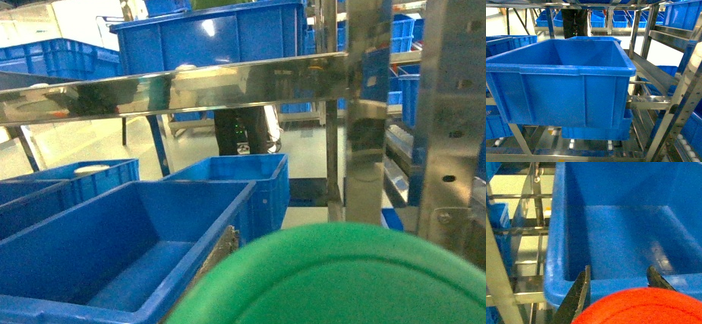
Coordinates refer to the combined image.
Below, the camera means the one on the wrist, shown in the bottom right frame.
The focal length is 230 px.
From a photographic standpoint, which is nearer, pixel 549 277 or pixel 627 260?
pixel 549 277

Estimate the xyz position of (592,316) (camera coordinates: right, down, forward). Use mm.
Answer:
(0, 22, 68)

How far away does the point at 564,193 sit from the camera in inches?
13.82

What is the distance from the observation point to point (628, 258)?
500 millimetres

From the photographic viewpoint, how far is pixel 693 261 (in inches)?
19.54

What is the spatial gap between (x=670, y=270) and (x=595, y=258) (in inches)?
6.31

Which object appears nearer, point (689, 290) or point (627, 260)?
point (689, 290)

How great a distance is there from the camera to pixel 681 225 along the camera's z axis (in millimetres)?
607

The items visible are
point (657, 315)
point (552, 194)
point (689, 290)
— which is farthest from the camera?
point (552, 194)

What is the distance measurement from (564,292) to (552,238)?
3.07 inches

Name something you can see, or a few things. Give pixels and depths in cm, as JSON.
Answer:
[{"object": "container", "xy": [637, 219], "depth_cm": 62.2}]

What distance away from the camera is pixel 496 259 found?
327mm

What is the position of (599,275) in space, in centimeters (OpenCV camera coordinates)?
(1.1, 6.4, 45.2)

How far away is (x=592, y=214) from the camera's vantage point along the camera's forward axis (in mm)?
631

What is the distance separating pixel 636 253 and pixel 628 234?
0.228 feet

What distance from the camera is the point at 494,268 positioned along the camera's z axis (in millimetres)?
339

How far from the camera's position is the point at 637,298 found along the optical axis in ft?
0.24

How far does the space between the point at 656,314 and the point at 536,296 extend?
366 millimetres
